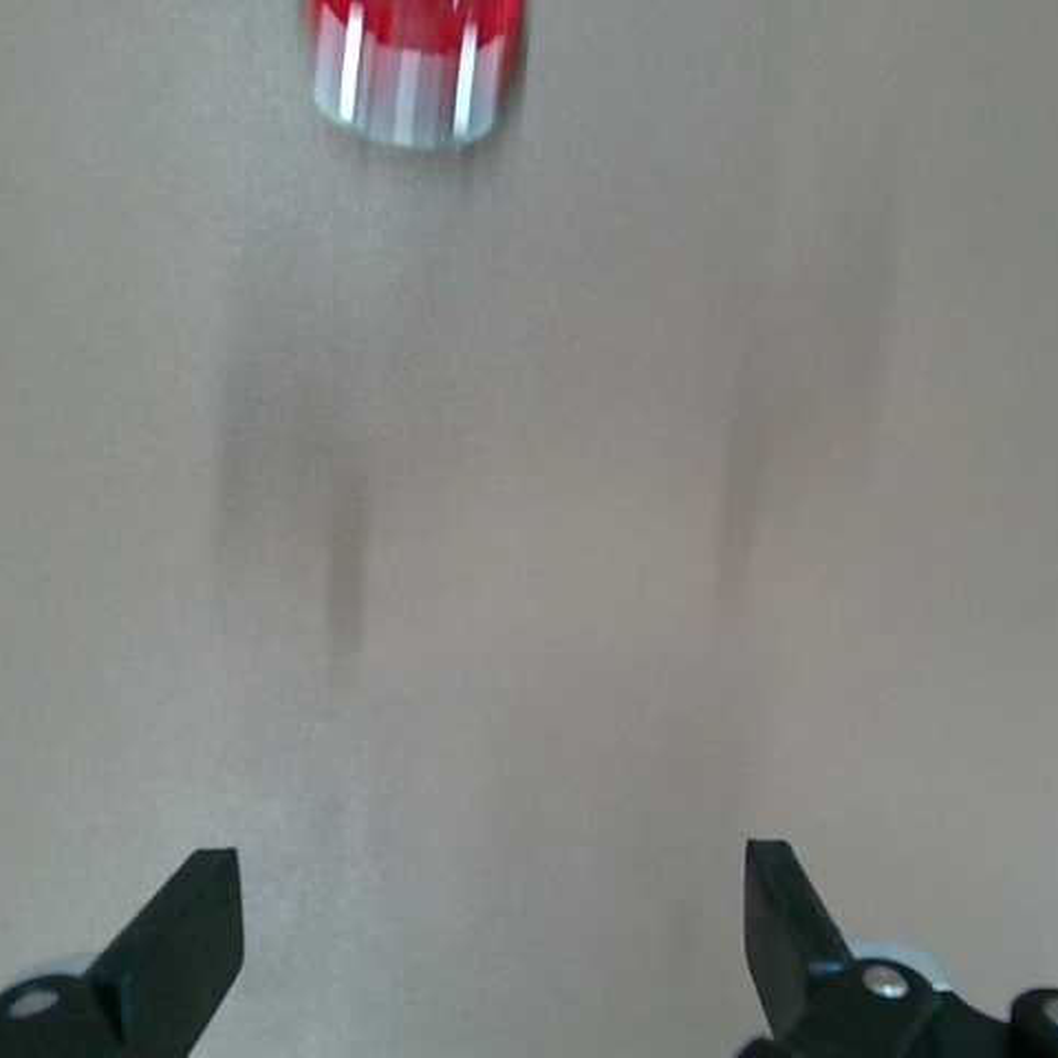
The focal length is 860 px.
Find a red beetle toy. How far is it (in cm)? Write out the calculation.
Location: (413, 69)
Endpoints: (314, 76), (514, 76)
Size in the image = 514 − 314 = 200 px
Real size ≈ 4.6 cm
Depth = focal length × real size / size in the image = 860 × 4.6 / 200 = 19.8 cm
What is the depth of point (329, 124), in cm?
19.3
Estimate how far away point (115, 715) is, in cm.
20.3
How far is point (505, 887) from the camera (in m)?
0.22
